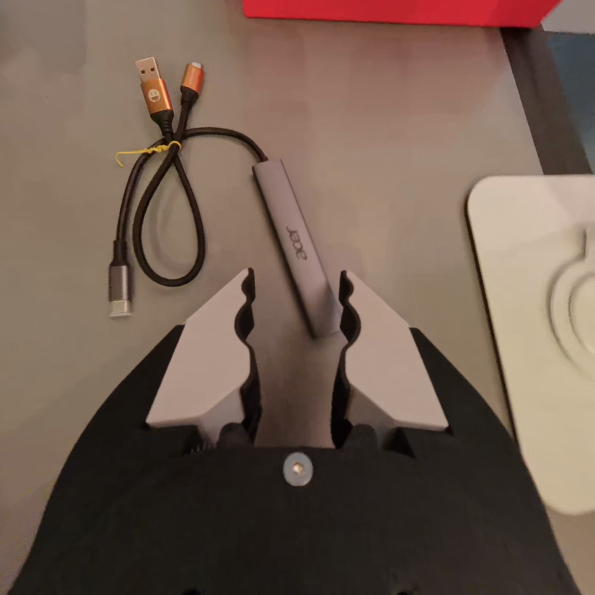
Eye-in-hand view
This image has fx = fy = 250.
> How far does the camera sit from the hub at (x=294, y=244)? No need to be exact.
16 centimeters
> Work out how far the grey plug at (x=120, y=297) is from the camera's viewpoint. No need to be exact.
14 centimeters
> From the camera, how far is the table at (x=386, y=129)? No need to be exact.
19 centimeters
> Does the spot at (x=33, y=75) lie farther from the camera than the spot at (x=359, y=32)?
nope
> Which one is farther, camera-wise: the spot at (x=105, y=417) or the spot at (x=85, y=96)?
the spot at (x=85, y=96)
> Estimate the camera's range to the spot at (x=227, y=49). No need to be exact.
19 centimeters
